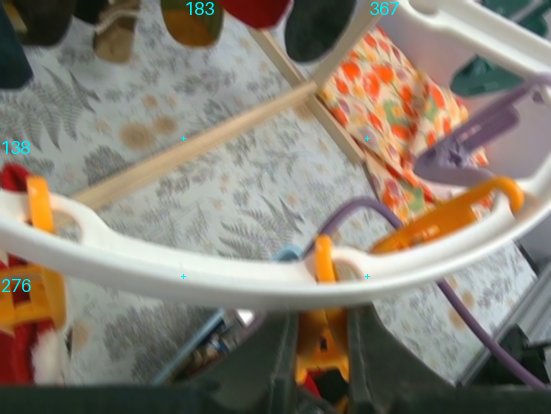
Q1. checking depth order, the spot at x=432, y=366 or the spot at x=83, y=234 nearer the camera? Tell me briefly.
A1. Going with the spot at x=83, y=234.

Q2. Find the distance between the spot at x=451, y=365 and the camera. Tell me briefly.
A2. 25.9 inches or so.

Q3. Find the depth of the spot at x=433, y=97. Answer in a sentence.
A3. I'd estimate 31.6 inches.

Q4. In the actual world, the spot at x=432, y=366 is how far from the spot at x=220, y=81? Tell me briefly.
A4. 20.2 inches or so.

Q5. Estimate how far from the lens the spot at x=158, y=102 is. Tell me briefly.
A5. 25.4 inches.

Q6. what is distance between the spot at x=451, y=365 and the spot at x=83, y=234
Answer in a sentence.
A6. They're about 26.5 inches apart.

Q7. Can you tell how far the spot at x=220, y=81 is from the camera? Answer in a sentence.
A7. It's about 27.6 inches away.

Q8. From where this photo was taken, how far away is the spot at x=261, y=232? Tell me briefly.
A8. Estimated at 24.6 inches.

